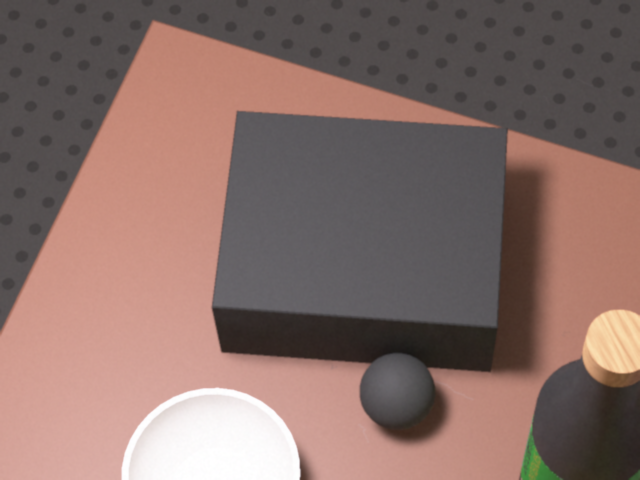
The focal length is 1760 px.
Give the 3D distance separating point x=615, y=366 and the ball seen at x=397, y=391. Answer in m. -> 0.220 m
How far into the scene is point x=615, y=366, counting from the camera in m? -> 0.767 m
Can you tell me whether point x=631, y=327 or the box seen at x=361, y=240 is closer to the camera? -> point x=631, y=327
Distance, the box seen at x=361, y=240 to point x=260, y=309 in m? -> 0.069 m
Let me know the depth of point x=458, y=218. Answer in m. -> 0.984 m
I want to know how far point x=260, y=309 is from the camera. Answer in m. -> 0.964 m
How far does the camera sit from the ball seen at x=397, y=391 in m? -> 0.967 m
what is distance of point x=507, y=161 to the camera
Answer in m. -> 1.074 m
